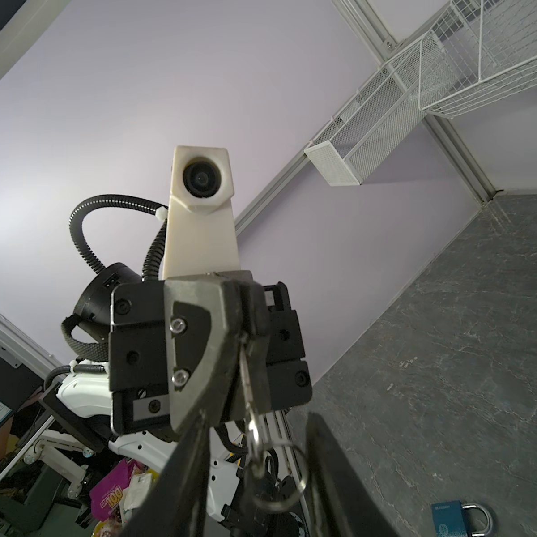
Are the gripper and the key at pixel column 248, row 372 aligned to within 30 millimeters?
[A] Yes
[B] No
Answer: A
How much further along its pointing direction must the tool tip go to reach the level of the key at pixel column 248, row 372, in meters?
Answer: 0.009 meters
